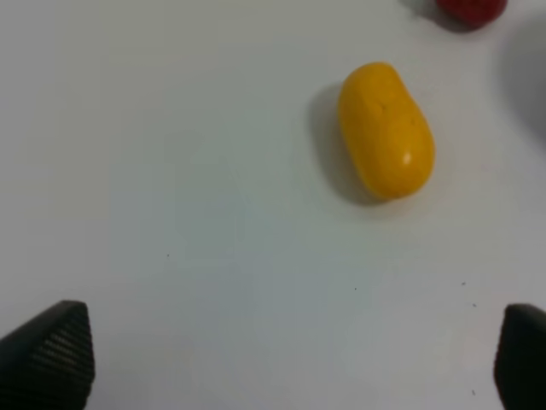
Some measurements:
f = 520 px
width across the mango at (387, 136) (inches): 2.3
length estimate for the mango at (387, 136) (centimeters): 10.2
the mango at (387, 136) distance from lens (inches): 14.1
